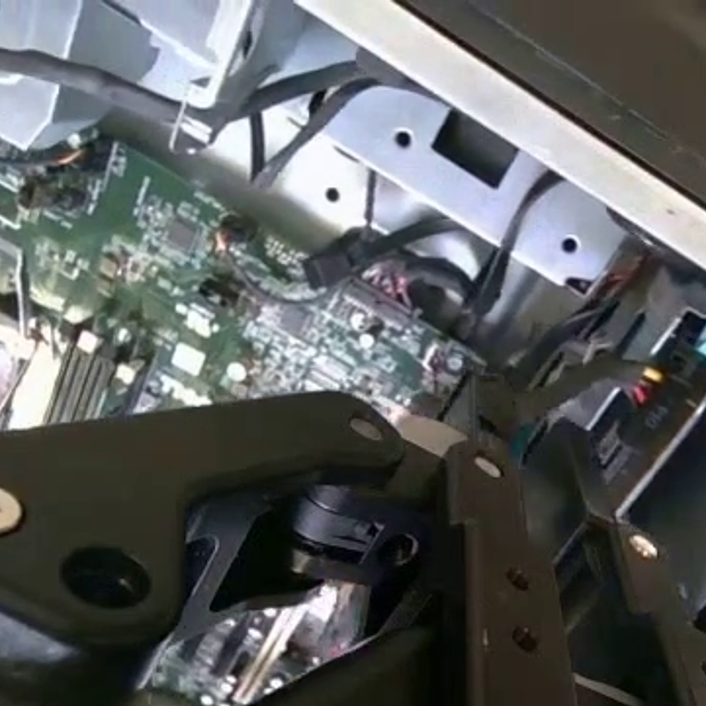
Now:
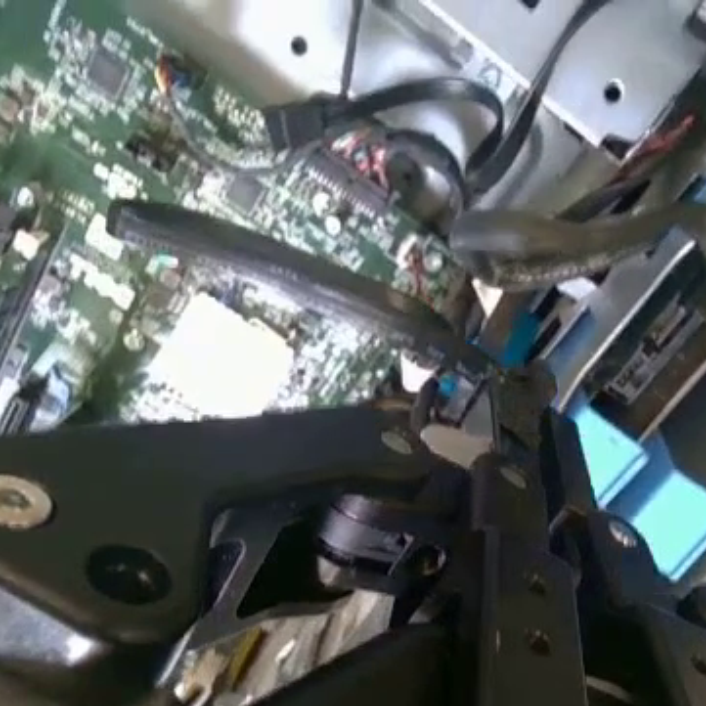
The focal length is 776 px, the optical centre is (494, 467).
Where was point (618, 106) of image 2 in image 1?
[576, 254]
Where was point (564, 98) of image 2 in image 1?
[529, 252]
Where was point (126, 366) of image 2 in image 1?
hidden
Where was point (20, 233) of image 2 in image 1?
[121, 366]
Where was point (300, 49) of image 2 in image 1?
[333, 197]
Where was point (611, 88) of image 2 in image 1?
[568, 242]
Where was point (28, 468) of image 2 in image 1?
on the gripper
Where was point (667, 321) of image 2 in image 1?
[609, 446]
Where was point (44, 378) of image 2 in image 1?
hidden
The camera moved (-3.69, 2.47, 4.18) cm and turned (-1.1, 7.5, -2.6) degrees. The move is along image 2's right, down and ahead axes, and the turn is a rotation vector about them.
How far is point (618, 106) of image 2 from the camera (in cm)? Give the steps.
Same point in image 1: (576, 254)
Lens distortion: small
Without the rotation = (576, 254) rotated by (1.1, -7.5, 2.6) degrees = (484, 241)
Shift in y = 241 - 106 = 135 px
Pixels from centre = 241 - 467 = -226 px
Depth = (focal length * move down - pixels from centre * move ahead) / shift = (776 * 2.47 - (-226) * 4.18) / 135 = (1916.72 - (-944.68)) / 135 = 2861.4 / 135 = 21.2 cm
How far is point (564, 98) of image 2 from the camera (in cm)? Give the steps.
Same point in image 1: (529, 252)
Lens distortion: small
Without the rotation = (529, 252) rotated by (1.1, -7.5, 2.6) degrees = (437, 235)
Shift in y = 235 - 98 = 137 px
Pixels from centre = 235 - 467 = -232 px
Depth = (focal length * move down - pixels from centre * move ahead) / shift = (776 * 2.47 - (-232) * 4.18) / 137 = (1916.72 - (-969.76)) / 137 = 2886.48 / 137 = 21.1 cm
